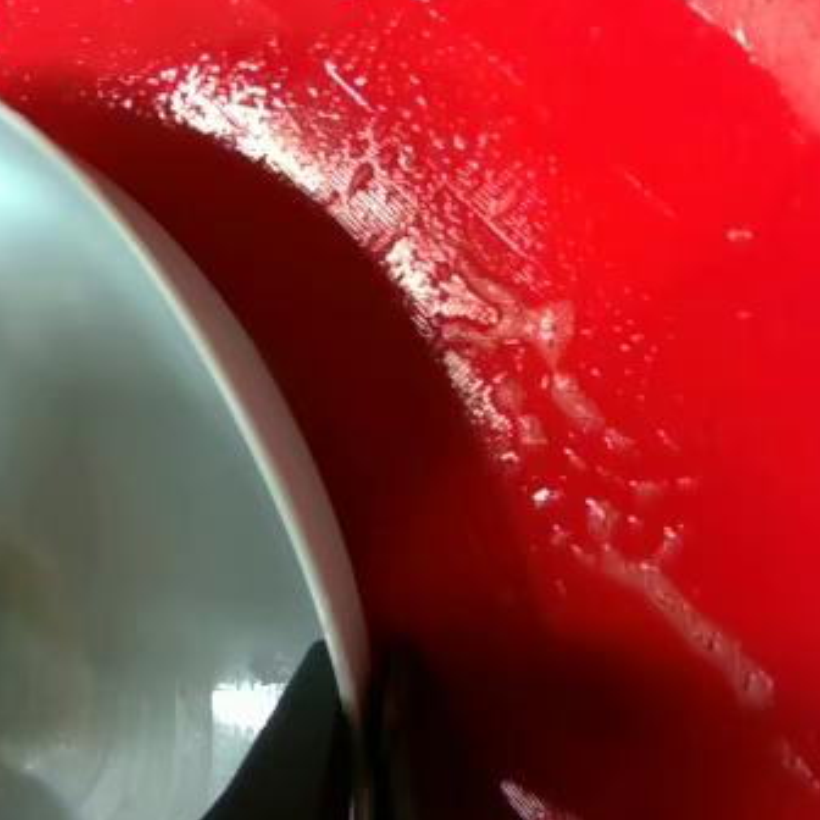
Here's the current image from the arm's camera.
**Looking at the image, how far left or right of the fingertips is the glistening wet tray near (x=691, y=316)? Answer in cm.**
Right by 3.1 centimetres.

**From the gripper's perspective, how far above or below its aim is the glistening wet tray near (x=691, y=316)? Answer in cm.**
Up by 4.6 centimetres.

